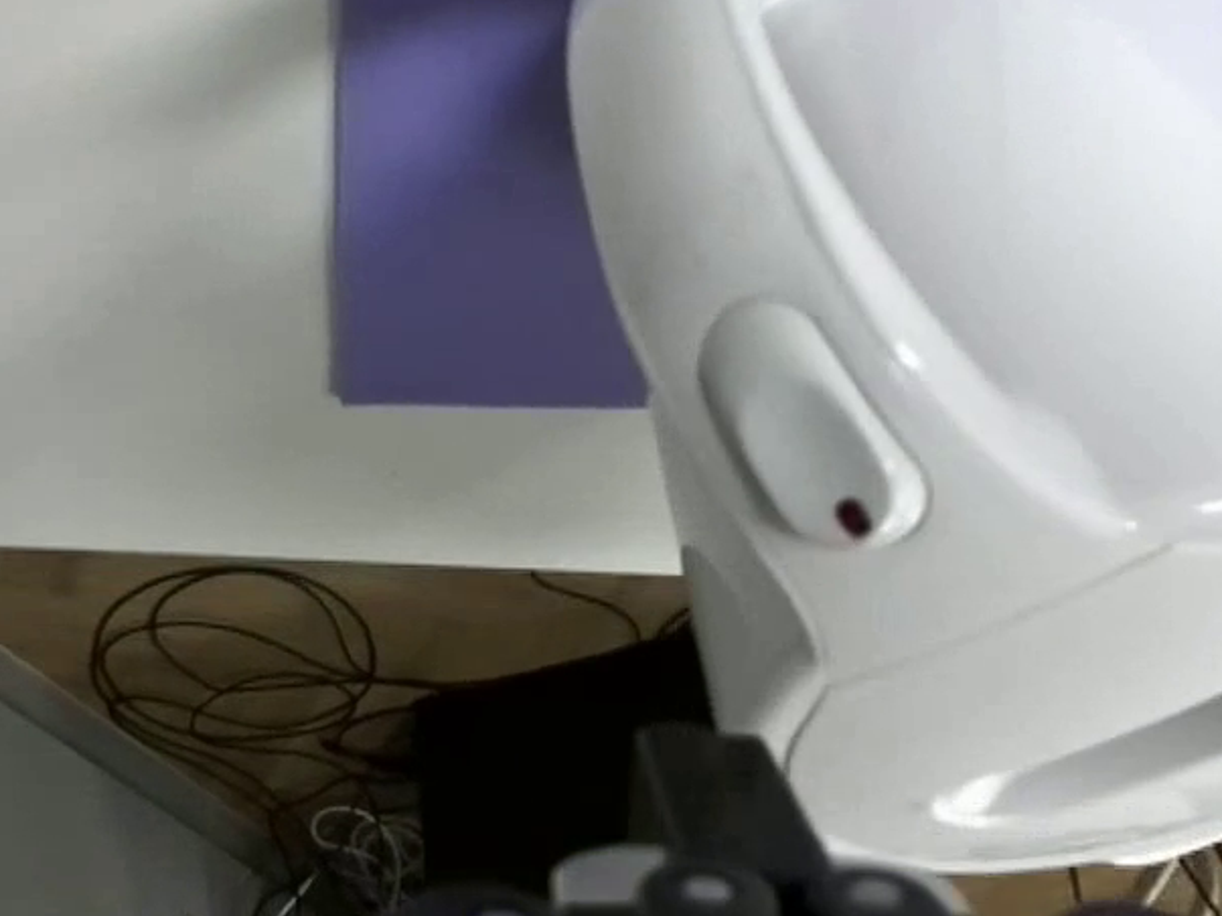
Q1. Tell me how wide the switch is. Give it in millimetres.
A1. I'd estimate 17 millimetres.

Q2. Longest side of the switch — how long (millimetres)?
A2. Maybe 36 millimetres.

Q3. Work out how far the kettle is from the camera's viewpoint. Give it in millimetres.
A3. It's about 210 millimetres away.

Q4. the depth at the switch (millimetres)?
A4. That's 189 millimetres.

